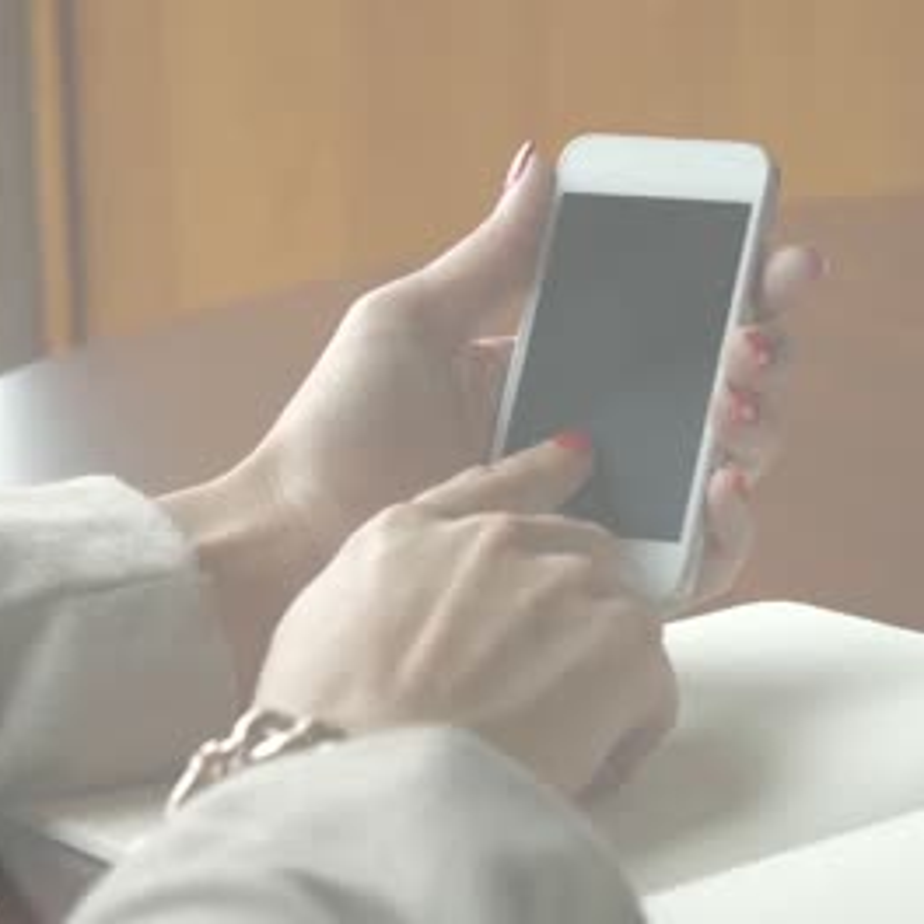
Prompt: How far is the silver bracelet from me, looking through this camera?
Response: 1.10 m

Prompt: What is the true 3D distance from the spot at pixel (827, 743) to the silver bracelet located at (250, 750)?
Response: 0.15 m

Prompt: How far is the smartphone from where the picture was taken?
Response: 1.27 m

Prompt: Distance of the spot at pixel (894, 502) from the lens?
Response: 1.39 m

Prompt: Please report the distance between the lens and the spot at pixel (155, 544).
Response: 1.23 m

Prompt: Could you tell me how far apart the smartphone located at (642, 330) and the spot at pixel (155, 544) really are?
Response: 0.14 m

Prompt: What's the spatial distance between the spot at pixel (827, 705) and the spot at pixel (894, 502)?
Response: 0.20 m

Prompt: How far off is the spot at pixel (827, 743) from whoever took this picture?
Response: 1.17 m

